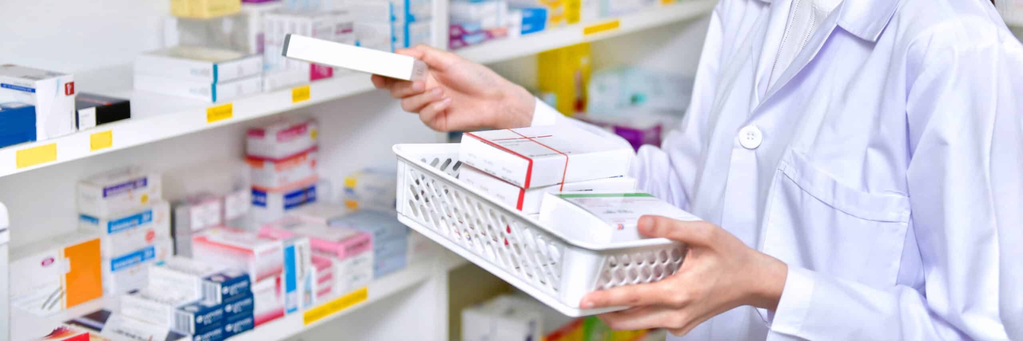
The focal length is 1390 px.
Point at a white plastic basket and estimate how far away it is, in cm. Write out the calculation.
Position in the image: (517, 236)
Opposite edges: (398, 184), (670, 274)
Size in the image = √((670 − 398)² + (274 − 184)²) = 287 px
True size ≈ 22.0 cm
Distance from the camera = focal length × true size ÷ size in the image = 1390 × 22.0 ÷ 287 = 106.6 cm
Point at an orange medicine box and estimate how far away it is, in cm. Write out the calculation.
Position in the image: (56, 274)
Opposite edges: (10, 293), (99, 255)
Size in the image = √((99 − 10)² + (293 − 255)²) = 97 px
True size ≈ 10.1 cm
Distance from the camera = focal length × true size ÷ size in the image = 1390 × 10.1 ÷ 97 = 144.7 cm
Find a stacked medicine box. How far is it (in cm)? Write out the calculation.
Position in the image: (200, 73)
Opposite edges: (135, 70), (262, 76)
Size in the image = √((262 − 135)² + (76 − 70)²) = 127 px
True size ≈ 13.3 cm
Distance from the camera = focal length × true size ÷ size in the image = 1390 × 13.3 ÷ 127 = 145.6 cm
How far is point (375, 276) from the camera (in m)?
1.707
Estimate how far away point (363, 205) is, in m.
1.781
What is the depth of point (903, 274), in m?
1.154
